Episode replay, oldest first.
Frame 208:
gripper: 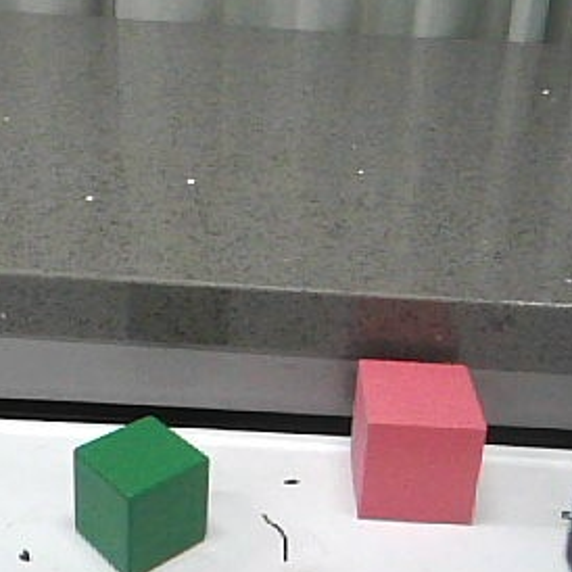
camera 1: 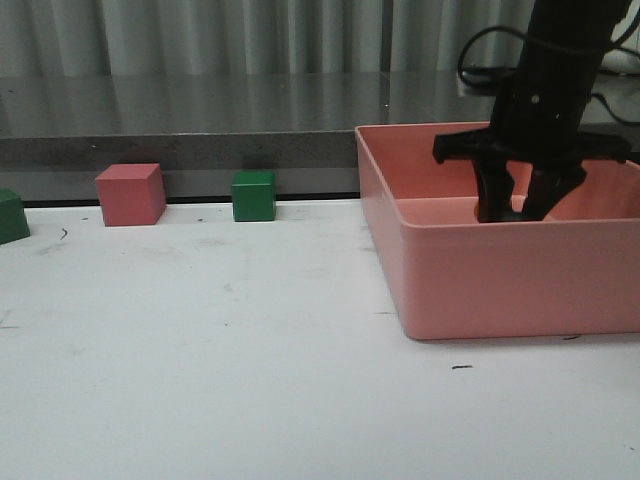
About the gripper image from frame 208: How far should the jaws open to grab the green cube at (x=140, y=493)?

~76 mm

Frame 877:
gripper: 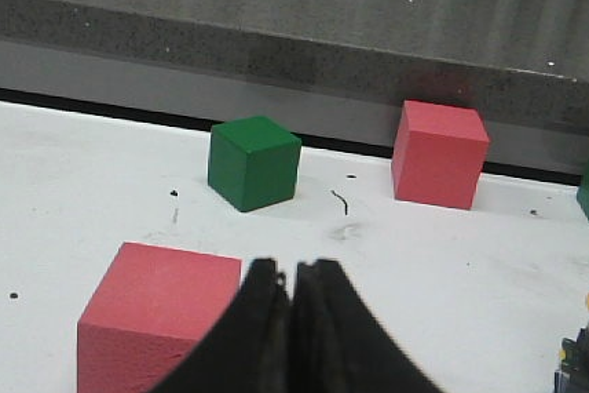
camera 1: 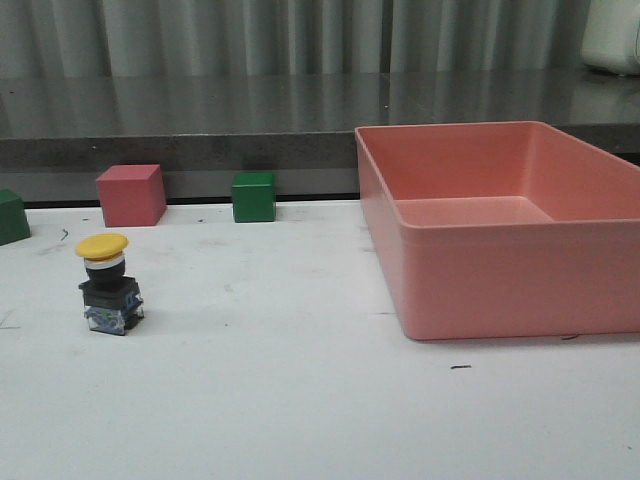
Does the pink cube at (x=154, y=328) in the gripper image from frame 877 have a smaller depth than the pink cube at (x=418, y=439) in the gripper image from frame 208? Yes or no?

yes

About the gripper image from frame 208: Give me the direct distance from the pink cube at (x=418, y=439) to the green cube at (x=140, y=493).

~142 mm

